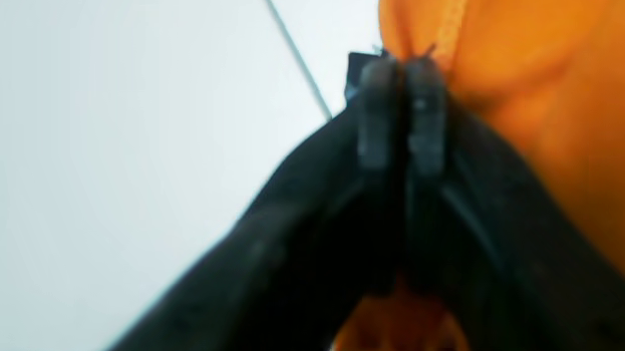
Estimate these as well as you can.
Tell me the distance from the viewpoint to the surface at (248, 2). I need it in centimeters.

12.6

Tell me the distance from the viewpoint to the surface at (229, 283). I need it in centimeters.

6.9

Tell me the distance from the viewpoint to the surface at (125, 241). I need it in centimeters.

14.4

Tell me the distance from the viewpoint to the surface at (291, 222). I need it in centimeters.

7.7

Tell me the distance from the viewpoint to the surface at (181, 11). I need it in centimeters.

13.3

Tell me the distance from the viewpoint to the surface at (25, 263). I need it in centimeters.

15.8

